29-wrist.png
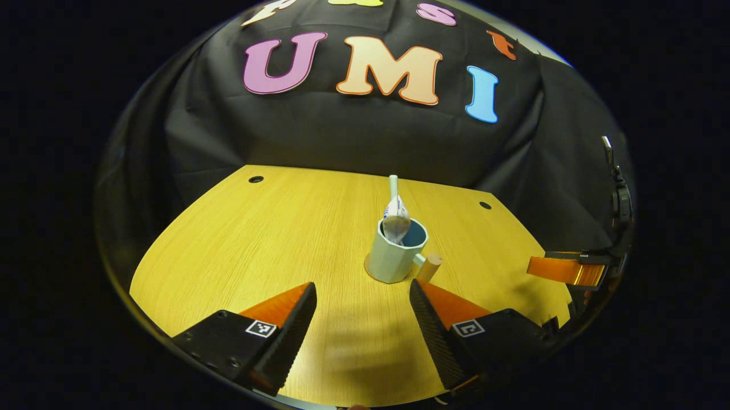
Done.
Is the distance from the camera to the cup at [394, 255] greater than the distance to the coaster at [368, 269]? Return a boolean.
false
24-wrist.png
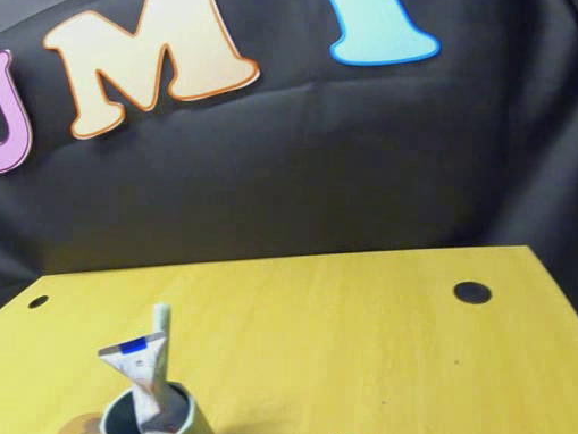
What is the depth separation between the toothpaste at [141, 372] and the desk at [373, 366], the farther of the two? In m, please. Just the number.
0.136
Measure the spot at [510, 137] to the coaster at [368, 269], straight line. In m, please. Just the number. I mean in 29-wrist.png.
0.808
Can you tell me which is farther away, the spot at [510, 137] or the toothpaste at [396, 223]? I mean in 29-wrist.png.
spot at [510, 137]
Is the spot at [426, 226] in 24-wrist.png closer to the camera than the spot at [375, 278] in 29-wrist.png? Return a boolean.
false
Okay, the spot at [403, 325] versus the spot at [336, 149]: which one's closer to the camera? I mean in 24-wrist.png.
spot at [403, 325]
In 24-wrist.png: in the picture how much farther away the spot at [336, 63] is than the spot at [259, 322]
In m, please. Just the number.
0.080
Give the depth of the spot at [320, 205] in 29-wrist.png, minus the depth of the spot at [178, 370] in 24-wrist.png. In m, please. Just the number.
0.087
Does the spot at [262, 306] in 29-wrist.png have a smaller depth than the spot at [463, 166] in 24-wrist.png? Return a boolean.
true
